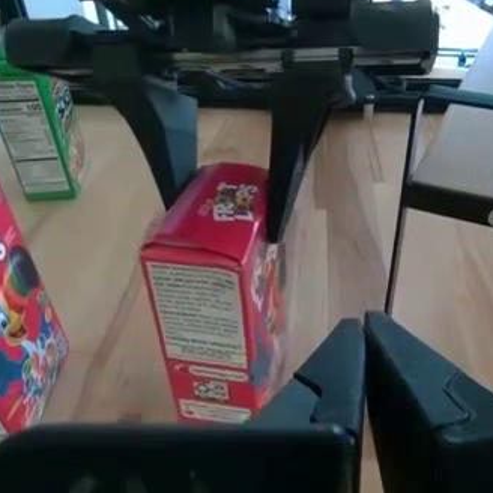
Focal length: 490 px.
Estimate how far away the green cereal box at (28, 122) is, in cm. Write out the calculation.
Actual size ≈ 6.2 cm
Edges: (2, 133), (72, 106)
Size in the image = sqrt((72 - 2)^2 + (133 - 106)^2) = 75 px
Depth = focal length * actual size / size in the image = 490 * 6.2 / 75 = 40.5 cm
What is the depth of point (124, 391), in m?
0.276
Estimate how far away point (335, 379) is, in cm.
7.2
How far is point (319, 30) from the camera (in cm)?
18.3
